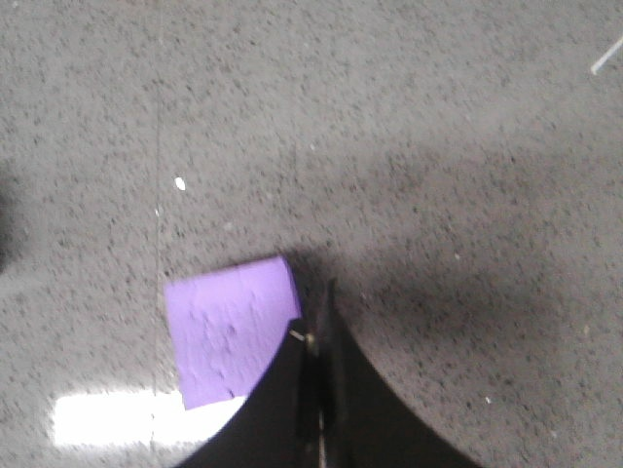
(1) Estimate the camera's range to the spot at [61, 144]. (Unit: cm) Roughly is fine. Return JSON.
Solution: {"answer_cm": 30}
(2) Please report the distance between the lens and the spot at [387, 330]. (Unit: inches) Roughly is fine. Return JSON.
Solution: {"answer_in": 11}
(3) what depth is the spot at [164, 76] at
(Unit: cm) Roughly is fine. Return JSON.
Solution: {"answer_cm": 31}
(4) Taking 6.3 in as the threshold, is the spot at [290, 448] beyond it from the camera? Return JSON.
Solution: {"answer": false}
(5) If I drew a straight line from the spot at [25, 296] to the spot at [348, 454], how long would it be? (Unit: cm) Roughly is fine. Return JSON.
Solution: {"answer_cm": 28}
